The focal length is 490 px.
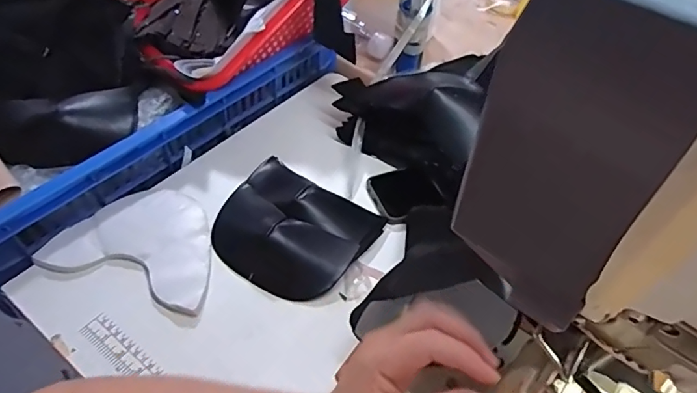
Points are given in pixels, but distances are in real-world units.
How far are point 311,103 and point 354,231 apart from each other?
0.780 feet

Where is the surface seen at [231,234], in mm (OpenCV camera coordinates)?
(-126, 41, 534)

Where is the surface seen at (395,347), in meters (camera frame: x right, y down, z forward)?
(0.029, 0.093, 0.305)

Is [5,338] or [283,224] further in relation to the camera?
[5,338]

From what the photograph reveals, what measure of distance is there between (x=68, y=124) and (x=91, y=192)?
0.080 m

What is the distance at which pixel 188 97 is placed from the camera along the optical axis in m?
0.620

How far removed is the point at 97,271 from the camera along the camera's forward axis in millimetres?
506

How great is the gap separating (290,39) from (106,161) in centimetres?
29.8

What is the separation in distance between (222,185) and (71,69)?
0.231 m

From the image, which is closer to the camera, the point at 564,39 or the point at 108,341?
the point at 564,39

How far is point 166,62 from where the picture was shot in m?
0.634

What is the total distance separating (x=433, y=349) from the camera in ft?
0.973

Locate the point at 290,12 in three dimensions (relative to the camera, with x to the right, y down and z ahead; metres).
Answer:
(-0.074, -0.235, 0.631)

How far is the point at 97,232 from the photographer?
53.0 centimetres

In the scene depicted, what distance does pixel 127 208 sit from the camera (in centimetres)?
55.5

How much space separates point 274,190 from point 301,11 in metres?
0.276

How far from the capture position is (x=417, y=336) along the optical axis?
300 mm

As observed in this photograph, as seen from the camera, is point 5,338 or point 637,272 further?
point 5,338

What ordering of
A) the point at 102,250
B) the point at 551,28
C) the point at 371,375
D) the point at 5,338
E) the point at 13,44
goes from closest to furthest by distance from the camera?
the point at 551,28 → the point at 371,375 → the point at 102,250 → the point at 13,44 → the point at 5,338

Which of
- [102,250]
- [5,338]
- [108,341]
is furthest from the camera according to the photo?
[5,338]

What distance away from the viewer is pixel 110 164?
55.6cm

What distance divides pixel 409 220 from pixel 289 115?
241 millimetres

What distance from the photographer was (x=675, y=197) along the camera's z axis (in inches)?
4.89
